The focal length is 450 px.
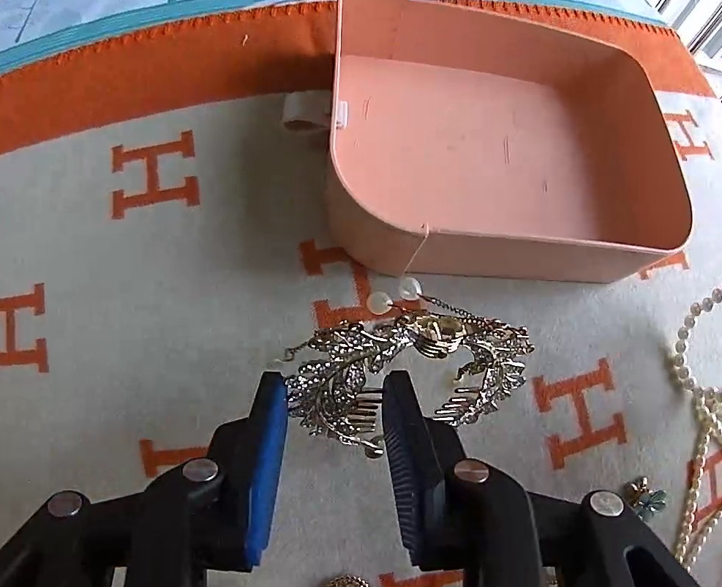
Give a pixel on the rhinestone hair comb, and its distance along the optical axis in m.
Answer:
(339, 375), 0.128 m

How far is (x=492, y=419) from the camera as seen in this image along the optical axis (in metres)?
0.184

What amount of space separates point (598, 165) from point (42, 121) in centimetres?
32.5

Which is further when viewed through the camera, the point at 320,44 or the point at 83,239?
the point at 320,44

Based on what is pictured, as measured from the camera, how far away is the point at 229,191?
20.0 centimetres

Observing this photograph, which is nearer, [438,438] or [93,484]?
[438,438]

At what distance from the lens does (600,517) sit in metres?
0.061

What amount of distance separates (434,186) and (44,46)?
0.913 feet

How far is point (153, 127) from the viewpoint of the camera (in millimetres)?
205

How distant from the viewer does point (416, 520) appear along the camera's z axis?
7.2 centimetres

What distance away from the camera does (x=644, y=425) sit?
0.622 ft

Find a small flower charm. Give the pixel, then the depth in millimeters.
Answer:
[646,495], 179 millimeters

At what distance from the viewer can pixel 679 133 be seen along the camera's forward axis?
0.810 ft

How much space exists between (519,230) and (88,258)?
0.683 feet

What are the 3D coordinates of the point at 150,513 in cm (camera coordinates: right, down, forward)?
(-3.3, 3.6, 6.1)

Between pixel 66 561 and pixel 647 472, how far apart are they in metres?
0.239

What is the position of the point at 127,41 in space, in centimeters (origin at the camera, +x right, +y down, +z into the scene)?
(-14.3, -15.6, 21.9)

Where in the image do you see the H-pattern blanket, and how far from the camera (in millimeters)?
(74, 290), 179 millimeters

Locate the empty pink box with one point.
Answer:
(498, 158)

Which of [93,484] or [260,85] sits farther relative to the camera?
[260,85]

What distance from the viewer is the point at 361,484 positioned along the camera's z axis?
172mm
